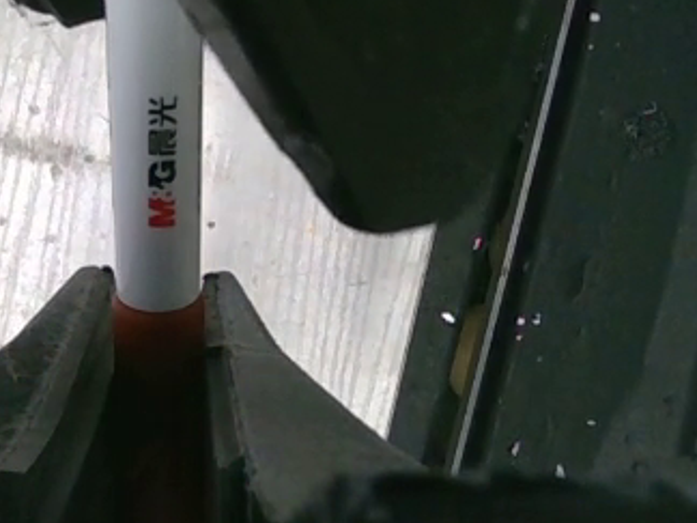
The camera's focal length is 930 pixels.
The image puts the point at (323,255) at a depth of 265 mm.
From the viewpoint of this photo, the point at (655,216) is 279 mm away.
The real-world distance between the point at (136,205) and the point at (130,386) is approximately 24 mm.
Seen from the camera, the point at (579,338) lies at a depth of 282 mm.
